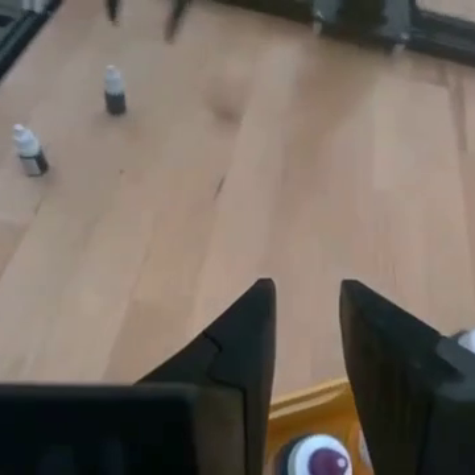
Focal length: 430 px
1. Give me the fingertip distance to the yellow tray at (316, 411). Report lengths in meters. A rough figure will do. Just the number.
0.19
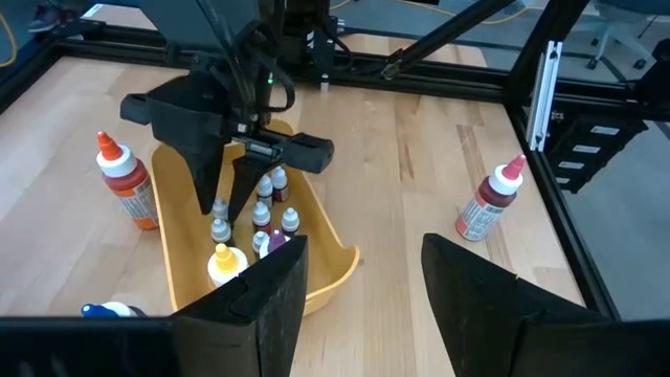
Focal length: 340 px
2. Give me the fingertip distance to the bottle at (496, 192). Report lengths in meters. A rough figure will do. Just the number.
0.26
